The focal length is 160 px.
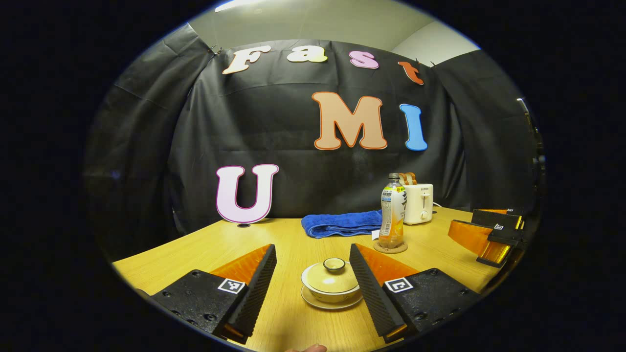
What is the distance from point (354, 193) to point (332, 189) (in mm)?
113

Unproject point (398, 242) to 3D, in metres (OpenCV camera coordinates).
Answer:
(0.216, 0.181, 0.318)

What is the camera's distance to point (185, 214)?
21.84 inches

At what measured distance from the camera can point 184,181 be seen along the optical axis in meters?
0.553

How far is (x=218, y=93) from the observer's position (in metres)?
0.685

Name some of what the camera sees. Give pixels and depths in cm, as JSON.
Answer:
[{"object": "tabletop", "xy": [274, 239], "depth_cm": 43.3}, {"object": "teacup lid", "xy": [332, 274], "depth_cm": 16.0}]

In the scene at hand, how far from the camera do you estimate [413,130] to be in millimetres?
745

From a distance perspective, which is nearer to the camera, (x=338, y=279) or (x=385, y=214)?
(x=338, y=279)

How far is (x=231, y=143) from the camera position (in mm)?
705

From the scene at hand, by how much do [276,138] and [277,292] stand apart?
685 mm

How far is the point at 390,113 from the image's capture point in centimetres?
73.0

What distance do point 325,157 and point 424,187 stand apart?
452 millimetres

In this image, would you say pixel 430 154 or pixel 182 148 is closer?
pixel 182 148

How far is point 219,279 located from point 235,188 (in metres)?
0.667

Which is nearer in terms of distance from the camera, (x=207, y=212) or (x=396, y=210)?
(x=396, y=210)

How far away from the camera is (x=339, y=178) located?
731 millimetres

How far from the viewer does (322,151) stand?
2.333 ft

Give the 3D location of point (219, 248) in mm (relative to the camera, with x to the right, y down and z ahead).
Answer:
(-243, 208, 322)
